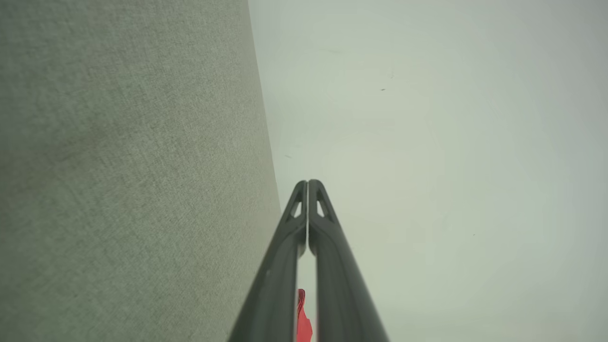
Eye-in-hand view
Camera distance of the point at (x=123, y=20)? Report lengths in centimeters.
14.2 centimeters.

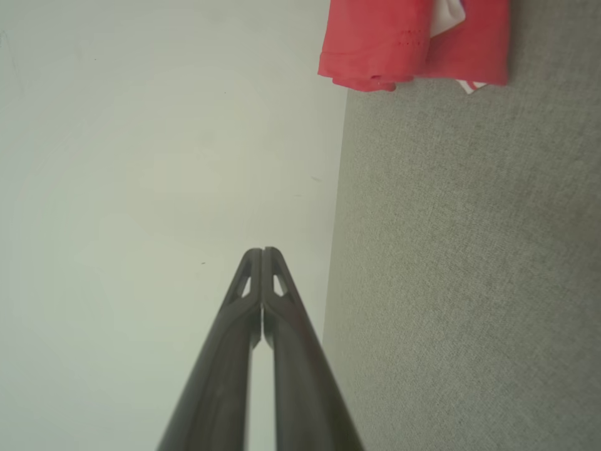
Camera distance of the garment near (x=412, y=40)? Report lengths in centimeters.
16.0 centimeters.

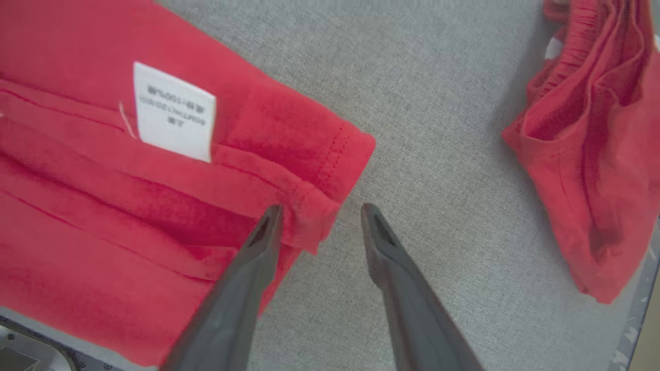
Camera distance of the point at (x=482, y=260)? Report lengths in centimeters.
15.2 centimeters.

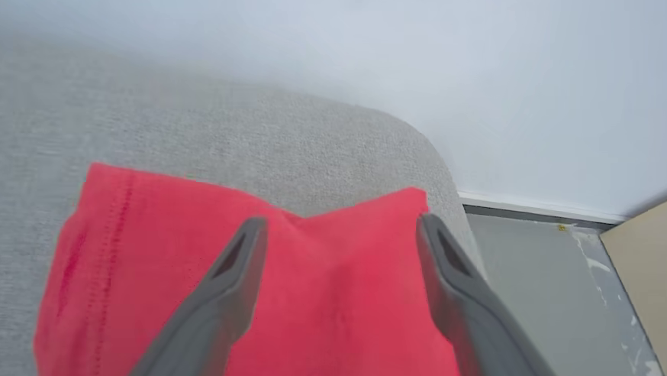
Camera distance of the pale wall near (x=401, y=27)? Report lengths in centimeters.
42.1 centimeters.

